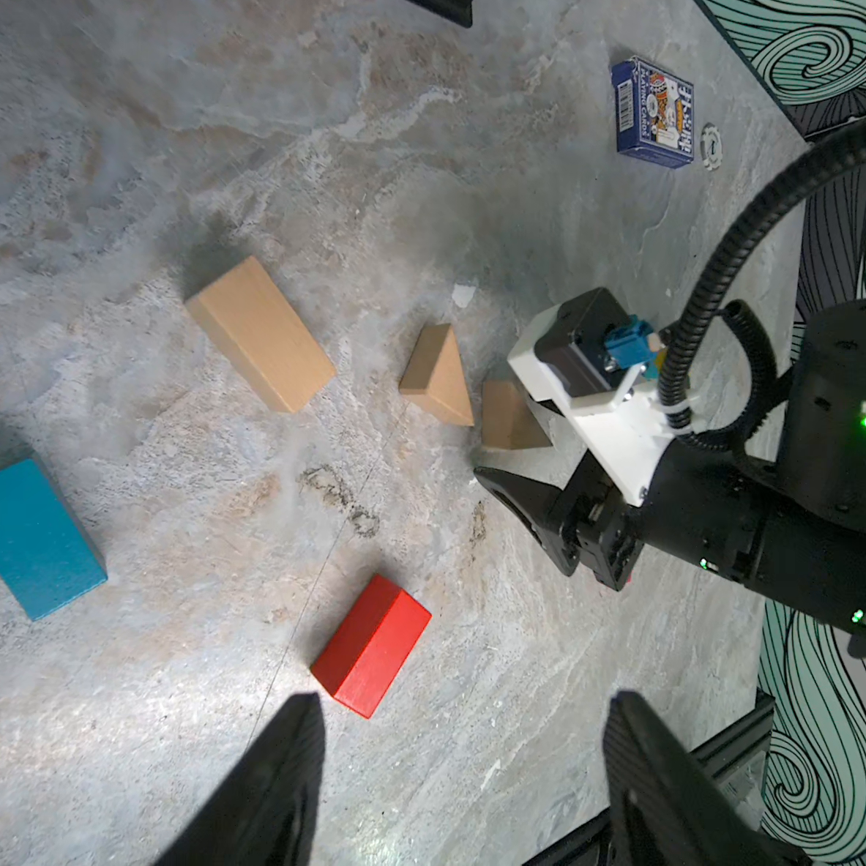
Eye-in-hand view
(1) After rotating the image 360 degrees, does the small teal block seen at (13, 513) appear to the left of the wooden block seen at (247, 318)?
Solution: yes
(2) If this photo were flipped upside down, would the red block seen at (360, 662) appear above the wooden block seen at (247, 318)?
Solution: yes
(3) Under the convention that brightness falls off with distance from the lens in a depth image, which object shows up more brightly, the red block seen at (360, 662) or the small teal block seen at (13, 513)?
Solution: the small teal block
(4) If the image were displayed upside down on a monitor, which of the wooden block seen at (247, 318) or the red block seen at (360, 662) would a viewer see further down the screen?
Solution: the wooden block
(5) Which arrow key, right or left, moves a cursor on this image from the wooden block seen at (247, 318) toward the small teal block seen at (13, 513)?
Solution: left
